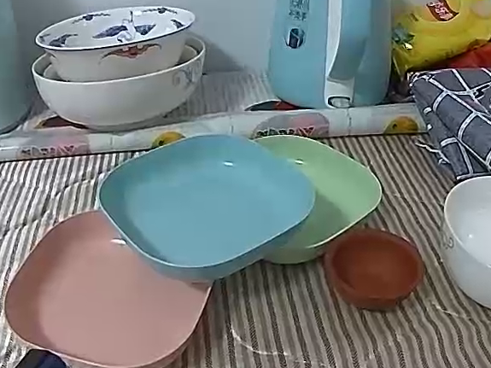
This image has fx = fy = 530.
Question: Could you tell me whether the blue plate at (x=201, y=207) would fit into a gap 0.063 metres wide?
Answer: nope

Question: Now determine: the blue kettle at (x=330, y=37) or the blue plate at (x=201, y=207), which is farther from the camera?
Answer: blue kettle

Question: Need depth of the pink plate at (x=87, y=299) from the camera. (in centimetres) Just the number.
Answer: 35.8

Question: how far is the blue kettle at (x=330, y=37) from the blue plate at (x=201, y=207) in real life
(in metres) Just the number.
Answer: 0.248

